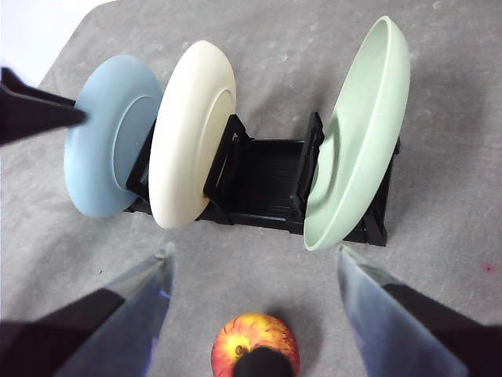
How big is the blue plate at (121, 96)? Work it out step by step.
Physical span ≈ 17.9 cm
Edge pixels: (89, 215), (129, 56)
Span in the image = √((129 - 89)² + (215 - 56)²) = 164 px
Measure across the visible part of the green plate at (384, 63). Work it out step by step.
Physical span ≈ 16.0 cm
Edge pixels: (323, 246), (396, 27)
Span in the image = √((396 - 323)² + (246 - 27)²) = 231 px
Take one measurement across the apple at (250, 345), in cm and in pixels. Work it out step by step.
Physical span ≈ 7.1 cm
Edge pixels: (213, 345), (296, 345)
Span in the image = 296 - 213 = 83 px
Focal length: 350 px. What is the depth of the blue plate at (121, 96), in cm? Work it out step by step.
Distance = focal length × physical span / span in the image = 350 × 17.9 / 164 = 38.2 cm
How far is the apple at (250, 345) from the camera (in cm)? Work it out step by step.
Distance = focal length × physical span / span in the image = 350 × 7.1 / 83 = 29.9 cm
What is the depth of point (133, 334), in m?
0.095
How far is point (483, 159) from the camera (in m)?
0.342
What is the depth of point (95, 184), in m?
0.371
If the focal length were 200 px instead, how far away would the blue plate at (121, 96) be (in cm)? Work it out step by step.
Distance = focal length × physical span / span in the image = 200 × 17.9 / 164 = 21.8 cm
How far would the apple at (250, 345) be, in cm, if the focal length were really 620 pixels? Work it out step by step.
Distance = focal length × physical span / span in the image = 620 × 7.1 / 83 = 53.0 cm
